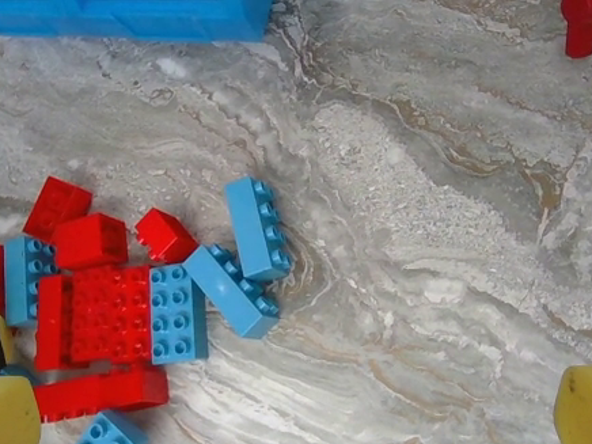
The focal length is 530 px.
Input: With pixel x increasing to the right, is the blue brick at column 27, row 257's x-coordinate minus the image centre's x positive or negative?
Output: Negative
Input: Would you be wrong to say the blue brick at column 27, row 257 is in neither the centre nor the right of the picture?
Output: No
